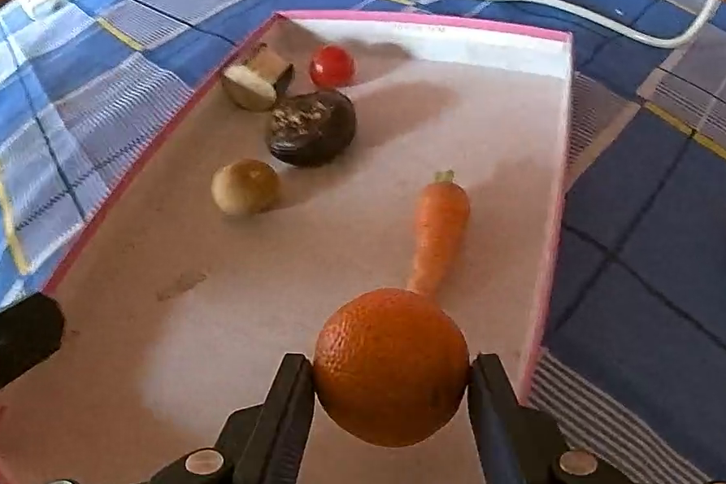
I need the pale round fruit at pixel 245,187 at the carrot at pixel 442,236. Do I move it left or right in the picture?
A: left
B: right
Answer:
B: right
camera frame: the location of the orange at pixel 391,366 relative to the small red tomato at pixel 332,65, as left/right, up/down, forward/back distances?
A: left by 3.2 cm, up by 12.1 cm, back by 15.5 cm
B: left by 3.2 cm, down by 12.1 cm, back by 15.5 cm
C: right by 3.2 cm, down by 12.1 cm, back by 15.5 cm
D: right by 3.2 cm, up by 12.1 cm, back by 15.5 cm
Answer:
C: right by 3.2 cm, down by 12.1 cm, back by 15.5 cm
Imagine the robot picked up the pale round fruit at pixel 245,187 and placed it at the orange at pixel 391,366. Would it have moved the object closer to the camera or farther from the camera?
A: farther
B: closer
Answer:
B: closer
Where is the dark brown fruit at pixel 314,130 vertically in the frame compared to the carrot at pixel 442,236, up or down?
A: up
B: down
Answer:
A: up
Does the pale round fruit at pixel 245,187 have a width larger than 1 cm?
A: No
B: Yes
Answer:
B: Yes
is the carrot at pixel 442,236 closer to the camera than the orange at pixel 391,366 or farther? select one please
A: farther
B: closer
Answer:
A: farther
If a person carried the orange at pixel 391,366 to the dark brown fruit at pixel 314,130, would they be moving it farther from the camera or closer to the camera?
A: closer
B: farther
Answer:
B: farther
Does the dark brown fruit at pixel 314,130 appear to the left or to the right of the carrot at pixel 442,236 in the frame?
A: left
B: right
Answer:
A: left
